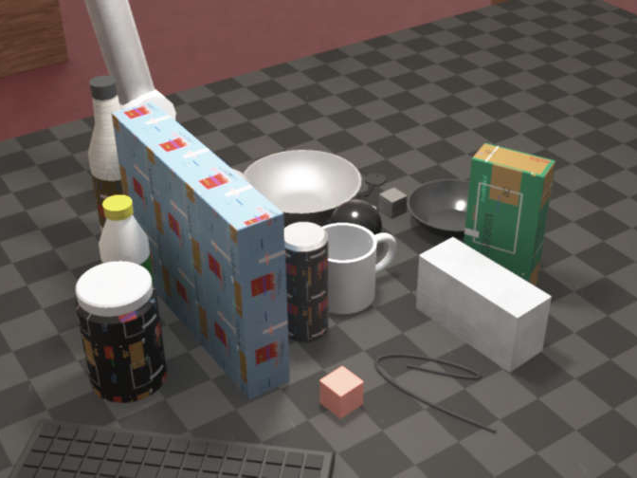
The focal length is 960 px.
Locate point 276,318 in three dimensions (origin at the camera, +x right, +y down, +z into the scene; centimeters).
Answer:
(-4.3, 8.0, 96.9)

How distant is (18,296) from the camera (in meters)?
1.154

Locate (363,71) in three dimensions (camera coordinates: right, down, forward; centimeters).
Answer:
(7.8, -29.1, 165.9)

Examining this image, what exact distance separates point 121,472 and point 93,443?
0.053 metres

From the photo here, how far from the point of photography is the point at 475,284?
103.9 cm

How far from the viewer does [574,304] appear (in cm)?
113.0

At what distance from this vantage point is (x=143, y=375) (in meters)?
0.985

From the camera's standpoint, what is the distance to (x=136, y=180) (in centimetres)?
107.7

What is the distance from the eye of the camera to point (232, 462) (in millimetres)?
914

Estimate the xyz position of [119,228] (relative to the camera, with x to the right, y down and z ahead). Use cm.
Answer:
(-21.0, -1.2, 101.5)

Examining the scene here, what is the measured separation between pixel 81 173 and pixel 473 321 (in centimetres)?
64.1

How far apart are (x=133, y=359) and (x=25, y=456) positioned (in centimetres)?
13.7

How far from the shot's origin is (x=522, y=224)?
1082 mm

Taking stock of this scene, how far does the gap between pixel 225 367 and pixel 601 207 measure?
58.5 cm

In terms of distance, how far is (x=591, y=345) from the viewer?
1.071 meters

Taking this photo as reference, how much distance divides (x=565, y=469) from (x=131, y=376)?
0.442 m

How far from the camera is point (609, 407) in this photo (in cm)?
99.2

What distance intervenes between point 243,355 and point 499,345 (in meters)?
0.278
